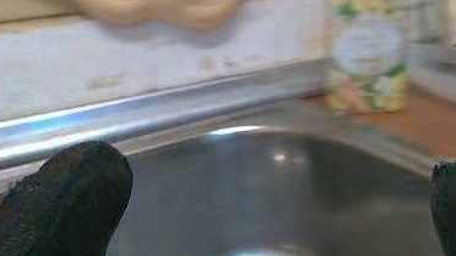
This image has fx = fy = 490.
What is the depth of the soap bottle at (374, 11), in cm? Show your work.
Real size ≈ 6.7 cm
Edge pixels: (333, 11), (407, 12)
Apparent size = √((407 − 333)² + (12 − 11)²) = 74 px
Distance = focal length × real size ÷ apparent size = 490 × 6.7 ÷ 74 = 44.4 cm
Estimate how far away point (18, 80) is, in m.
0.44
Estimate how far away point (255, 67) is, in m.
0.54
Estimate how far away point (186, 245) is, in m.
0.45
